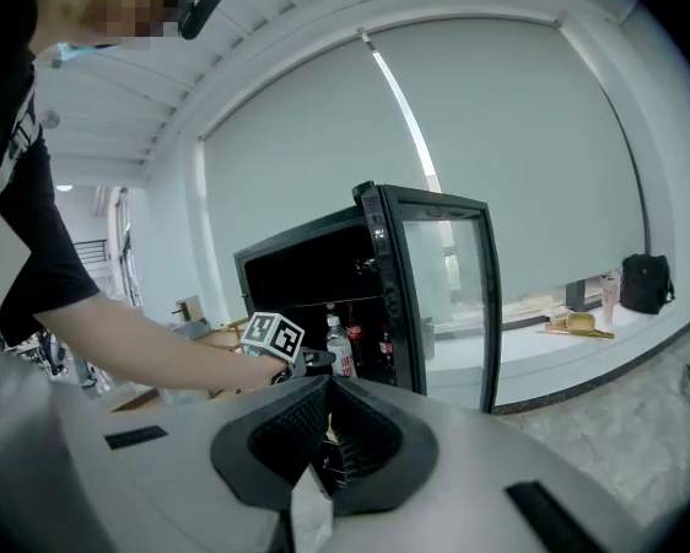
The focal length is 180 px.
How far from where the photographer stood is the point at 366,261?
352 millimetres

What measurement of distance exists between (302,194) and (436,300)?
1091 mm

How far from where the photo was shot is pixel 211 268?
1470 mm

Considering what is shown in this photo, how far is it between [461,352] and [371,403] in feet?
1.566

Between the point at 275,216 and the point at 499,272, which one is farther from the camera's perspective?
the point at 275,216

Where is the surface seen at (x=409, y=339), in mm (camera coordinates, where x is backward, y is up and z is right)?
(-239, -85, 88)

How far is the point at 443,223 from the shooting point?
0.348 metres

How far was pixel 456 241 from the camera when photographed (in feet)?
1.222

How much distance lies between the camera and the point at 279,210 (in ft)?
3.980

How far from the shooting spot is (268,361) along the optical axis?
10.93 inches

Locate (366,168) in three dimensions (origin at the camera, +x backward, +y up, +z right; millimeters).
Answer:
(-1001, 629, 131)

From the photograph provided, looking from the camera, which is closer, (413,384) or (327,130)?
(413,384)

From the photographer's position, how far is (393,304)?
0.241 m

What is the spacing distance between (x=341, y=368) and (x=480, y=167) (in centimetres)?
115.3

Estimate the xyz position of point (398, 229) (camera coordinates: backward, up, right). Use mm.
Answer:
(-229, 60, 68)

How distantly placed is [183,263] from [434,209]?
2.054m

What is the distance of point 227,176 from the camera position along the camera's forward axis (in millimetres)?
1353

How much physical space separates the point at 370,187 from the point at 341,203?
894 millimetres

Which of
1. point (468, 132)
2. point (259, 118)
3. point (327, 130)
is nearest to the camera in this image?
point (468, 132)

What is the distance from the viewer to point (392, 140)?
0.929m

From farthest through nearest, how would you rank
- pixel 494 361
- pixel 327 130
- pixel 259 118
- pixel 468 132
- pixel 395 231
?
pixel 259 118 → pixel 327 130 → pixel 468 132 → pixel 494 361 → pixel 395 231

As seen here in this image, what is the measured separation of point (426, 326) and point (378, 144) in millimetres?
1077
